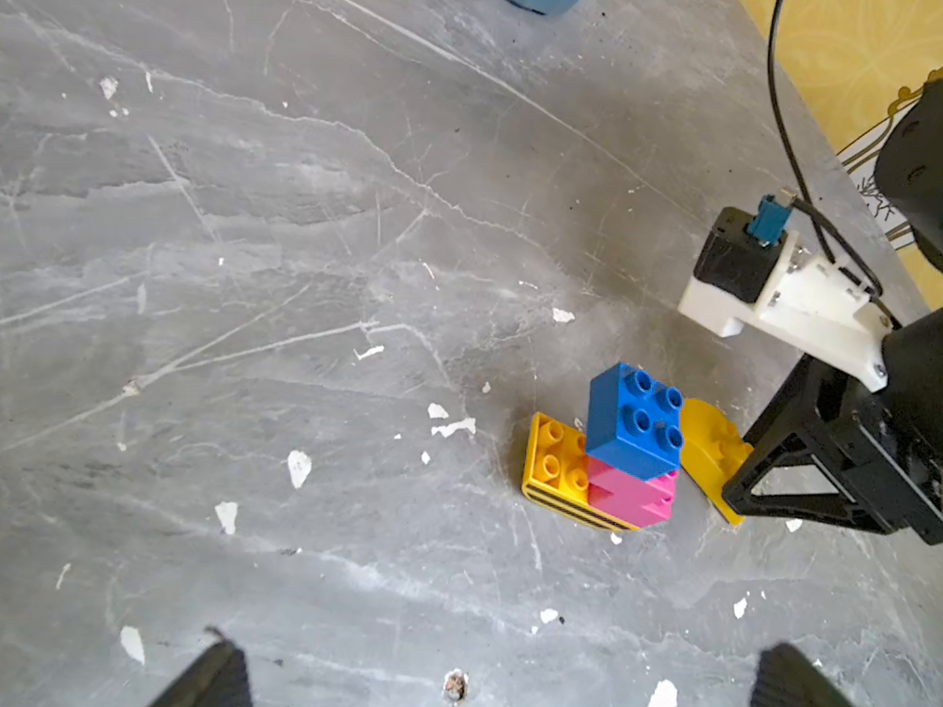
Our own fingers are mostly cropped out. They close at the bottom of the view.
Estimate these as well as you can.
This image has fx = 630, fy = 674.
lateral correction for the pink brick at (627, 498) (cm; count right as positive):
+6
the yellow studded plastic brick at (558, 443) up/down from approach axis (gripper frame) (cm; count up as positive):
-9
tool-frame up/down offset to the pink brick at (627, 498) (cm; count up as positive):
-10
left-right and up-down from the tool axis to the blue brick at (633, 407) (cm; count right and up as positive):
[+5, -4]
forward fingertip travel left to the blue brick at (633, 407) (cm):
13
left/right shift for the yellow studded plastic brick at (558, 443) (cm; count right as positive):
+3
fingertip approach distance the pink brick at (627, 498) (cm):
15
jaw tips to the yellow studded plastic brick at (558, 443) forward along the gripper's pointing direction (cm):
17
